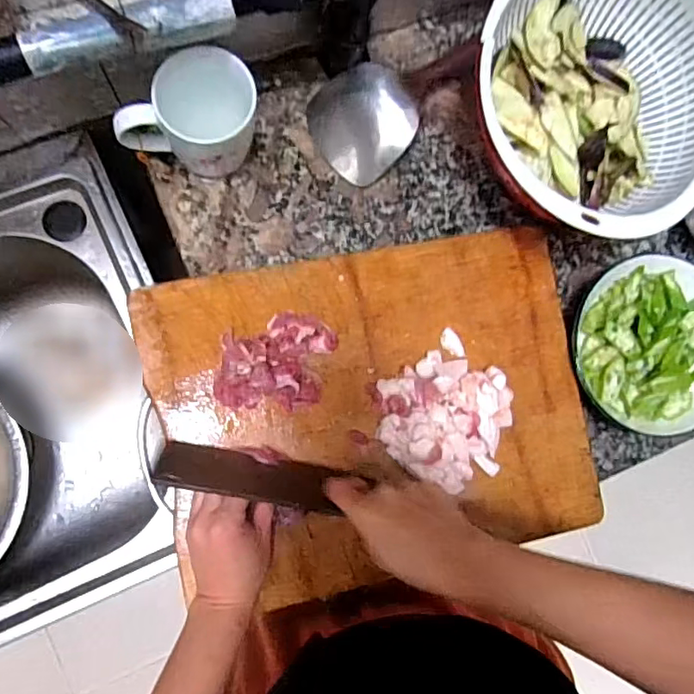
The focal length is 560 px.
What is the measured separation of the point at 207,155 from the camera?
0.485 m

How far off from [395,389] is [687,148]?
1.155ft

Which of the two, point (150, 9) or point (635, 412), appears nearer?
point (150, 9)

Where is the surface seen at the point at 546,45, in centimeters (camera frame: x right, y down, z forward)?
(17.6, -26.5, 52.8)

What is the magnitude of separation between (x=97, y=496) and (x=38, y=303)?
236 mm

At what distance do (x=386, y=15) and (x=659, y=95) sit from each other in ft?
0.904

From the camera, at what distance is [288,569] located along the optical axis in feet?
1.560

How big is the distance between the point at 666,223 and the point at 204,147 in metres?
0.384

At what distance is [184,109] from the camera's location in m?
0.459

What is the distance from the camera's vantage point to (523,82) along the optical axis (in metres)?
0.532

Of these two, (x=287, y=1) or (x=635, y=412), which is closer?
(x=287, y=1)

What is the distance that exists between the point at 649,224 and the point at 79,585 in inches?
22.49

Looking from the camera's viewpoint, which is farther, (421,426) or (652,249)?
(652,249)

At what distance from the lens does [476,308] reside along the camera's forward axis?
53.5 cm

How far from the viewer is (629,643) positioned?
310 millimetres

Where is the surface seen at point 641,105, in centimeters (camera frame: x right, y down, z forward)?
(29.5, -23.8, 59.1)

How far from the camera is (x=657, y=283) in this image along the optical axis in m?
0.552

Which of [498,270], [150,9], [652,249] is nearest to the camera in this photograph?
[150,9]

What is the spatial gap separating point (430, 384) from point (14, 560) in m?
0.503

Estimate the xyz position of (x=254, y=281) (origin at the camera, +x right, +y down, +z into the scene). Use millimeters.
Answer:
(-82, -55, 502)

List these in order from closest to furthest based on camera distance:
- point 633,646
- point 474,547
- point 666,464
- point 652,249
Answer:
point 633,646 → point 474,547 → point 652,249 → point 666,464

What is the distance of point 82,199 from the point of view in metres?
0.520

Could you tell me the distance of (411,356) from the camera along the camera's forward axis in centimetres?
52.3
